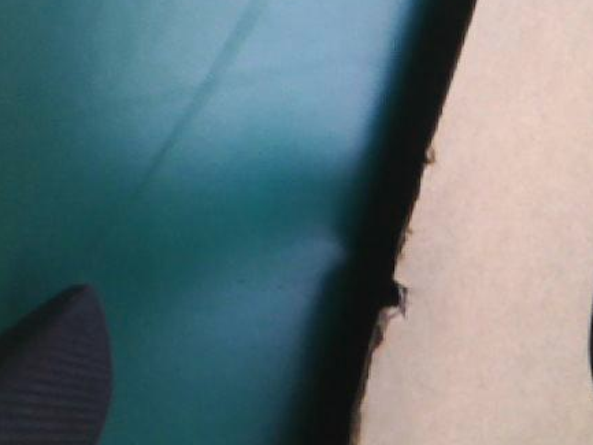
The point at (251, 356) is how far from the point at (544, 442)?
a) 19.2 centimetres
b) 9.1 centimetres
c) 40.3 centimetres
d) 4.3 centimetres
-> b) 9.1 centimetres
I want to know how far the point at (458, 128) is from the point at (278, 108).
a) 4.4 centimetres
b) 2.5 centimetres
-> a) 4.4 centimetres
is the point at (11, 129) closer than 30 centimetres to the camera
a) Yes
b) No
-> a) Yes
